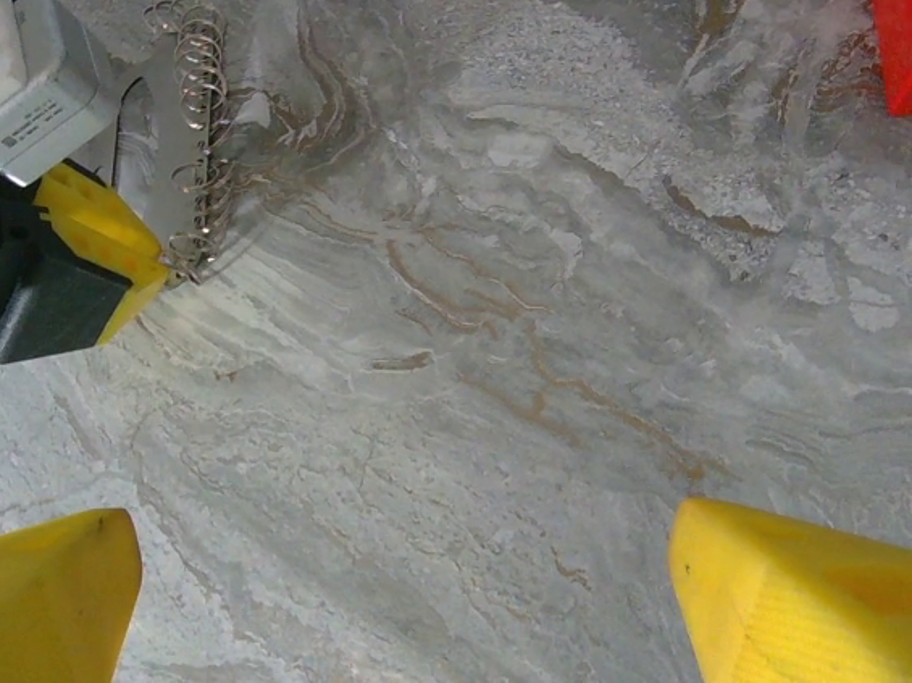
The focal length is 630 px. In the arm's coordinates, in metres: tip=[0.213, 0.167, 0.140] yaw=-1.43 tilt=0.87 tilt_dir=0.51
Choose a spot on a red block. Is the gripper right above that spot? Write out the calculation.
Red block: at (888, 25)
Spot straight below the gripper: (557, 527)
Error right in the picture ≈ 0.118 m
Error up in the picture ≈ 0.143 m
Picture right, in the arm's axes = (cos(yaw), sin(yaw)) = (cos(-1.43), sin(-1.43)) = (0.140, -0.990)
Picture up, in the arm's axes = (-sin(yaw), cos(yaw)) = (0.990, 0.140)
Move = error right * picture right + error up * picture up = 0.118 * (0.140, -0.990) + 0.143 * (0.990, 0.140) = (0.158, -0.097) m
Goal = tip + move = (0.213, 0.167) + (0.158, -0.097) = (0.371, 0.070) m
Distance to move = sqrt(0.158^2 + (-0.097)^2) = 0.185 m
Lined up (within 0.02 m)? 0.185 >= 0.02, so no
